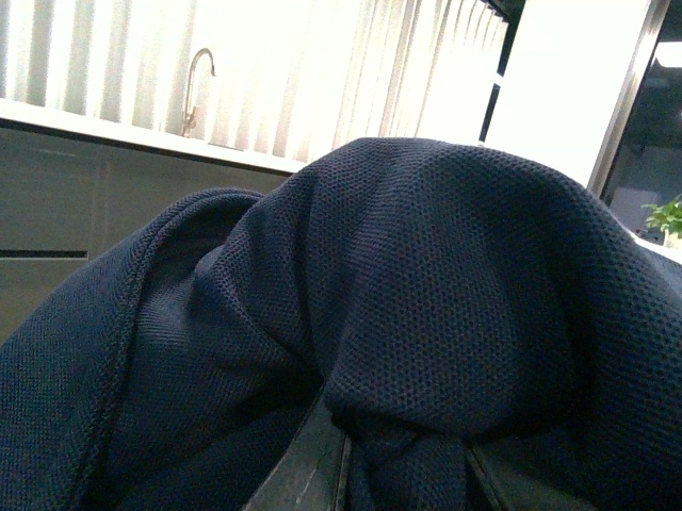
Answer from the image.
[INFO] lens-to-clothes @ (425,298) distance: 6.4 cm.
[INFO] the surface at (91,449) camera range: 8.1 cm.
[INFO] est. distance the clothes @ (425,298) to the surface at (624,473): 4.0 cm.
[INFO] camera depth of the surface at (341,398): 6.4 cm.
[INFO] distance from camera to the surface at (175,358): 8.5 cm.
[INFO] more distant: the surface at (624,473) or the surface at (215,401): The surface at (215,401).
[INFO] lens-to-surface at (475,273) distance: 6.6 cm.
